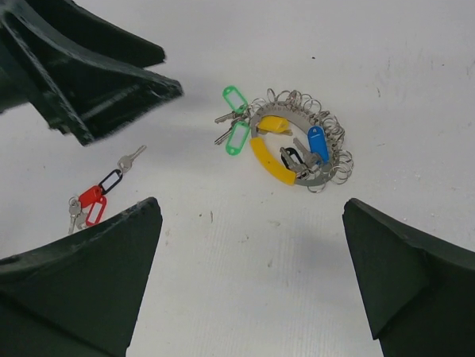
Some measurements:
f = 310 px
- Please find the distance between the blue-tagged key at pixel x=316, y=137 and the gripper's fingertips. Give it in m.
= 0.248
